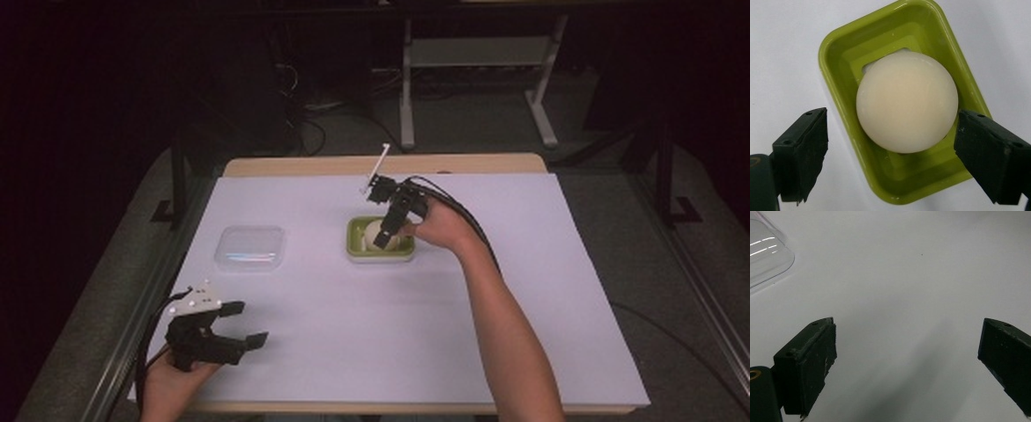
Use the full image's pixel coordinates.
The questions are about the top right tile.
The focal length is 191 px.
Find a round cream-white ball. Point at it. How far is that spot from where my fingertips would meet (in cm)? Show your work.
Where the fingertips would meet: pixel (887, 120), depth ≈ 11.2 cm
Round cream-white ball: pixel (907, 102), depth ≈ 11.6 cm
Ahead = object depth - fingertip depth = 11.6 - 11.2 = 0.4 cm
Right of the fingertips ≈ 1.3 cm
Down from the fingertips ≈ -1.0 cm
Straight-line distance = sqrt(ahead^2 + right^2 + down^2) = sqrt(0.4^2 + 1.3^2 + (-1.0)^2) = 1.7 cm
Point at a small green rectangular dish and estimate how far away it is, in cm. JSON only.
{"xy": [840, 62], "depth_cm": 14.8}
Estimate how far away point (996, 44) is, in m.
0.16
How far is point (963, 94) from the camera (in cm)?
13.3
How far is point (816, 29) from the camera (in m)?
0.17
